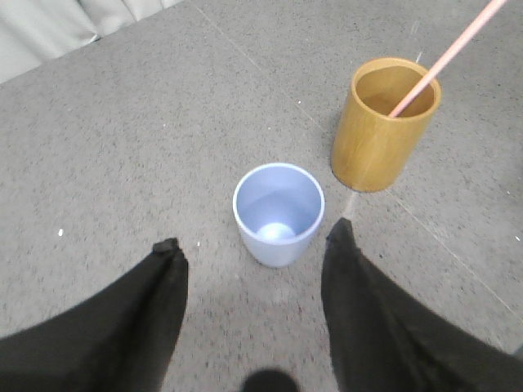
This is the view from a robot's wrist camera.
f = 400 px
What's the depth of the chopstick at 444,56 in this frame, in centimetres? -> 32.5 centimetres
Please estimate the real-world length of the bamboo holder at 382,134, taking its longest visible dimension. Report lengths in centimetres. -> 14.9 centimetres
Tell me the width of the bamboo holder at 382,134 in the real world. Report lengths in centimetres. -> 7.9 centimetres
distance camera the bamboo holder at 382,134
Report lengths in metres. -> 0.366 metres
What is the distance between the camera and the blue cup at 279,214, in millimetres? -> 422 millimetres
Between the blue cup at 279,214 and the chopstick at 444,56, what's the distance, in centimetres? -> 21.1 centimetres
